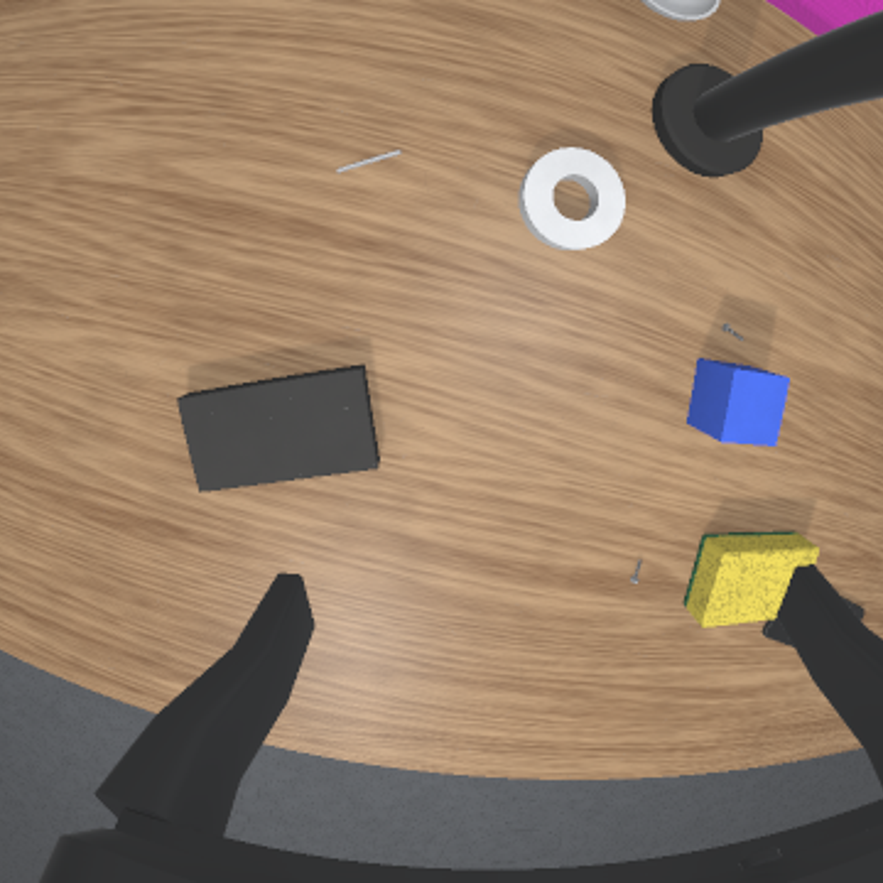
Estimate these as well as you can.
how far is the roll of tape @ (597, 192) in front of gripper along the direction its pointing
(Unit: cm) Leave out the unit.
28.0

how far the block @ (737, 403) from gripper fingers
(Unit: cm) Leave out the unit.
28.9

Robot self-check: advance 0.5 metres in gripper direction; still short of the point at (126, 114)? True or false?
false

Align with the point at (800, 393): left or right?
right

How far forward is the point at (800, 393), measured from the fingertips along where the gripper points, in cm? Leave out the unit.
30.5

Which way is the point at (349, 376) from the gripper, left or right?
left

